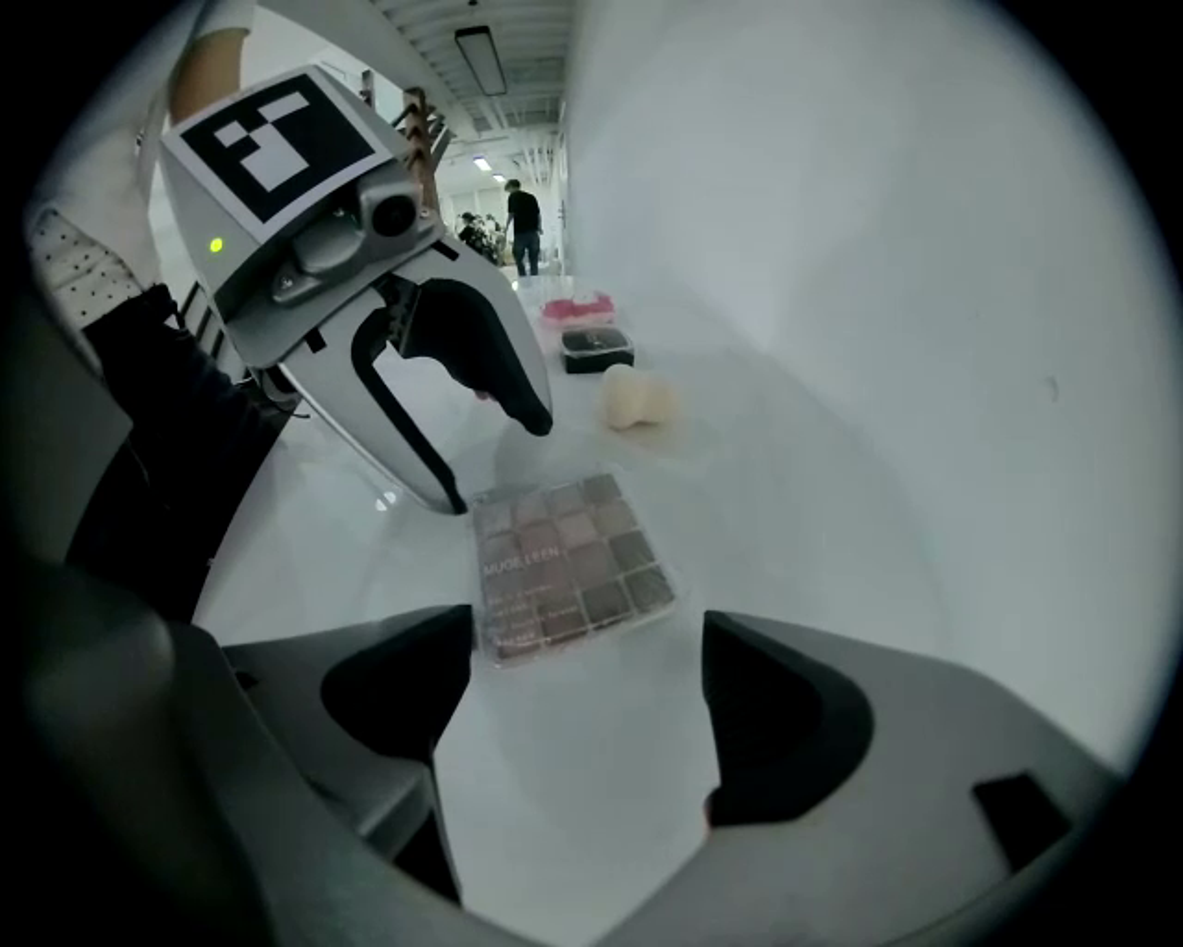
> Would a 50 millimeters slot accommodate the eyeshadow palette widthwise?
no
